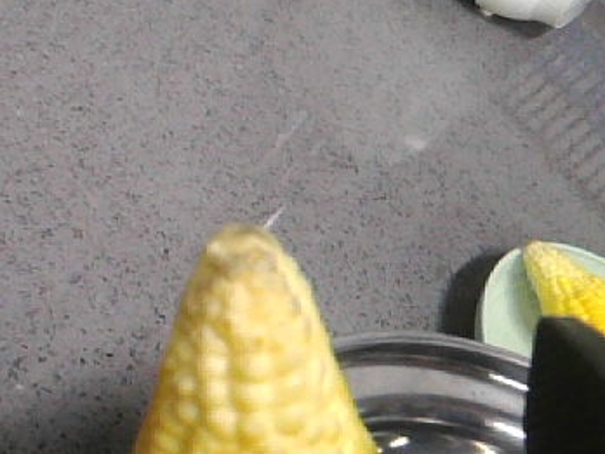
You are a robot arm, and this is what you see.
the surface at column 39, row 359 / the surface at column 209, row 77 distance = 0.206 metres
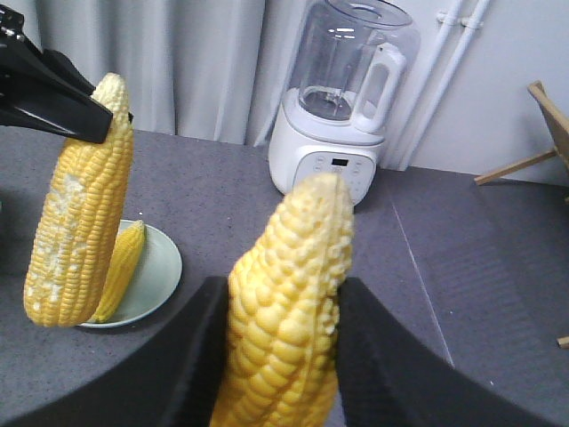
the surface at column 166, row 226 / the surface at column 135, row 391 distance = 0.705 metres
